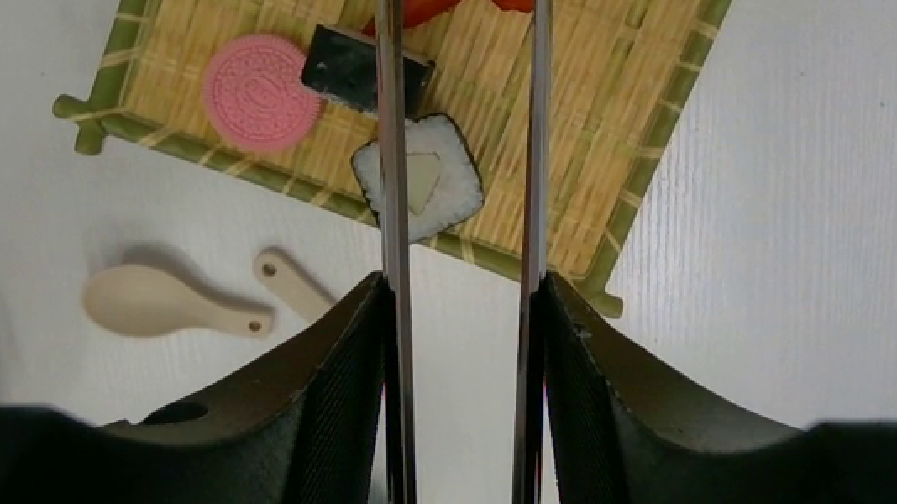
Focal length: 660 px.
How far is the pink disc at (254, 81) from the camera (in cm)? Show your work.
True size ≈ 4.3 cm
Edge pixels: (238, 40), (280, 148)
Apparent size = √((280 − 238)² + (148 − 40)²) = 116 px
Depth = focal length × true size / apparent size = 660 × 4.3 / 116 = 24.5 cm
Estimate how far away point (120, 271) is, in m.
0.269
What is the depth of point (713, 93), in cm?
26.1
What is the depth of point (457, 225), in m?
0.265
